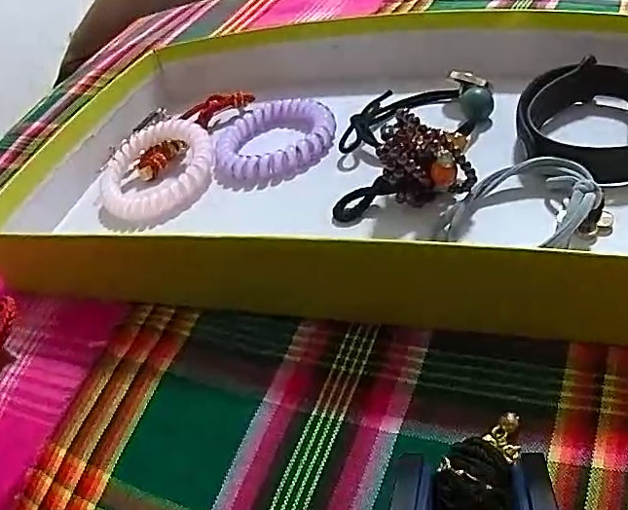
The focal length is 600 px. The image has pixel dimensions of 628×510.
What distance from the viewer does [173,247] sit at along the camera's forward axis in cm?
17.2

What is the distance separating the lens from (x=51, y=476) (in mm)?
163

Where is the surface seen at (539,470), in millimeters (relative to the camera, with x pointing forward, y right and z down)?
(103, 42, 41)

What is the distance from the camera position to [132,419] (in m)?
0.17

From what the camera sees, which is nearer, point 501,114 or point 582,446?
point 582,446

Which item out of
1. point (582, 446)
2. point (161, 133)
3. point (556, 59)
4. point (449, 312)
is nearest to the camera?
point (582, 446)

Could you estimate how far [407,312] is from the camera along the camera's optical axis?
0.16m

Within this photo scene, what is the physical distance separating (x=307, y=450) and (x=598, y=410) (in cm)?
7.3

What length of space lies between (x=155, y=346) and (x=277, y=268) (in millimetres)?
55

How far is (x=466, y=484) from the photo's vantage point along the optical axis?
0.365 feet

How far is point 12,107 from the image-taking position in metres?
1.45

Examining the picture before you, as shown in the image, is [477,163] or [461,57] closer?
[477,163]

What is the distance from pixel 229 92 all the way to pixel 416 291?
7.77 inches

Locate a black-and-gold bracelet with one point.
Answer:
(473, 477)

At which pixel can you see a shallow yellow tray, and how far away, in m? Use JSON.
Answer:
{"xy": [373, 279], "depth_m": 0.152}

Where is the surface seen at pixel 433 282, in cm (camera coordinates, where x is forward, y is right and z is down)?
(14.5, 2.9, 0.7)

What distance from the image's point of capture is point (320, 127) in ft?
0.79

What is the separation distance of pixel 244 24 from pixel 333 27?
155 mm

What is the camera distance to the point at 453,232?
0.18 meters
